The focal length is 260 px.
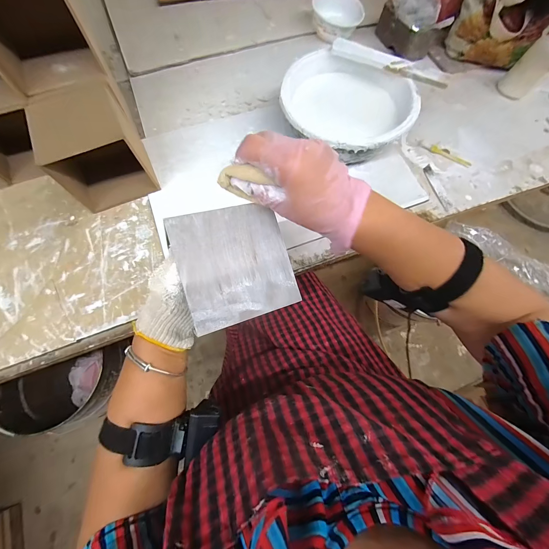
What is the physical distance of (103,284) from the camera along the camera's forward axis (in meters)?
0.388

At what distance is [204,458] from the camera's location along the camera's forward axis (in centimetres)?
22.8

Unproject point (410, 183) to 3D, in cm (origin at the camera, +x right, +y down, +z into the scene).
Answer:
(24.1, -16.1, 46.1)

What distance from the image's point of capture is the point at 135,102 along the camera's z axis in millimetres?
522

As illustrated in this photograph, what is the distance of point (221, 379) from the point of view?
1.549 feet

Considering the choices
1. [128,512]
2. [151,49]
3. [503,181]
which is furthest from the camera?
[151,49]

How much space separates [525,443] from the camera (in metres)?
0.172

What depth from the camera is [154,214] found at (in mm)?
424

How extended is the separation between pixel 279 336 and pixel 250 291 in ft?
0.712

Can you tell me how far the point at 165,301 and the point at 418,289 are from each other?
9.64 inches

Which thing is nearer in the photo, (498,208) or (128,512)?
(128,512)

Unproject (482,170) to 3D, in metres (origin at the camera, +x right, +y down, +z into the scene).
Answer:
(0.387, -0.193, 0.486)

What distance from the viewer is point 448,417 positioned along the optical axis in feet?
0.687

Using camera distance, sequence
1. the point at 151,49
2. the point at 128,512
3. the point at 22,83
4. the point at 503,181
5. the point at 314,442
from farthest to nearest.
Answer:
the point at 151,49 > the point at 503,181 > the point at 22,83 > the point at 128,512 > the point at 314,442

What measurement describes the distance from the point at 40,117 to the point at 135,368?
355mm

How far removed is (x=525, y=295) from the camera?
0.792 feet

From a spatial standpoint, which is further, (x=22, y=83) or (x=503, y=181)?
(x=503, y=181)

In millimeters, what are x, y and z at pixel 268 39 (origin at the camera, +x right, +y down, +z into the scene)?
(-13, -532, 590)

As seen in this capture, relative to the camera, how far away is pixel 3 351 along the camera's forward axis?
35.4cm

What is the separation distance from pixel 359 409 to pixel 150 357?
7.92 inches

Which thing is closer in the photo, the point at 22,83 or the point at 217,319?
the point at 217,319

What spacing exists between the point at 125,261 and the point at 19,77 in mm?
273

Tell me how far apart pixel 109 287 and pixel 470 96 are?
31.29 inches
